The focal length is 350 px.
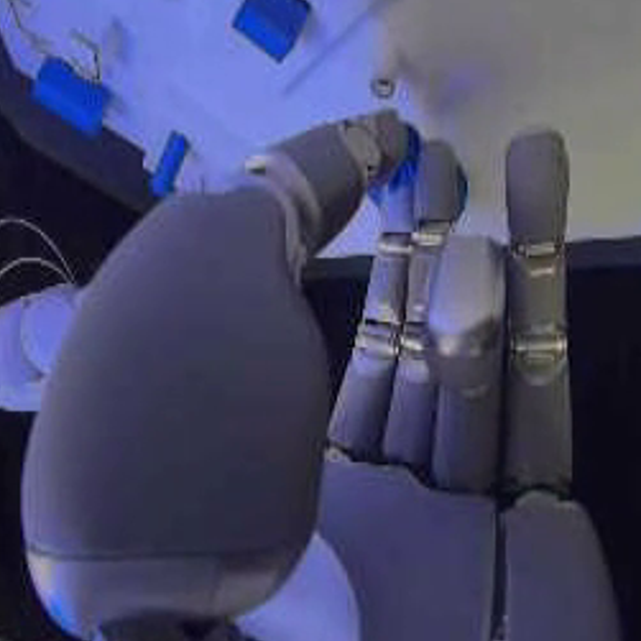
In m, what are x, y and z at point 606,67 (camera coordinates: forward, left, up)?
(0.082, -0.100, 0.065)

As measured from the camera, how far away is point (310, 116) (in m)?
0.173

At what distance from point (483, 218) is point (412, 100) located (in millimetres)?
90

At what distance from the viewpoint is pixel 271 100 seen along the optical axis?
0.555 ft

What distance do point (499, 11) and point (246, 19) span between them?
0.276 ft

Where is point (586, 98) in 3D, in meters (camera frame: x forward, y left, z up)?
(0.097, -0.102, 0.063)

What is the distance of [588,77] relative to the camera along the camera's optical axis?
89 millimetres

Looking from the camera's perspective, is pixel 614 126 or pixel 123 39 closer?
pixel 614 126

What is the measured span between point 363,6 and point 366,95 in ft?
0.170

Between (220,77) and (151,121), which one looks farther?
(151,121)

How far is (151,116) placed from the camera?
23.1 centimetres

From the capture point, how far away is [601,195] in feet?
0.447

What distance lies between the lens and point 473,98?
0.122 meters

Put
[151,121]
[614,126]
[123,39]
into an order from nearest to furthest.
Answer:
[614,126] → [123,39] → [151,121]

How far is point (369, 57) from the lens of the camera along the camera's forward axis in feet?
0.404

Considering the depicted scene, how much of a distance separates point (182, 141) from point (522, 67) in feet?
0.695

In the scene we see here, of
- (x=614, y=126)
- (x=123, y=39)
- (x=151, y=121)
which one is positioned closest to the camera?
(x=614, y=126)

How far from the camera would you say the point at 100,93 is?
0.691ft

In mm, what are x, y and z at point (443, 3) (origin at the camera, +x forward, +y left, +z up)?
(91, -42, 83)

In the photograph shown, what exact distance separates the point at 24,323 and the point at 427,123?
1.426 feet

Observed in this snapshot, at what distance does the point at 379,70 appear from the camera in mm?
127

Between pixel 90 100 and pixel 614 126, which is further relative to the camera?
pixel 90 100

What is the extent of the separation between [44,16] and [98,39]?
4.0 centimetres
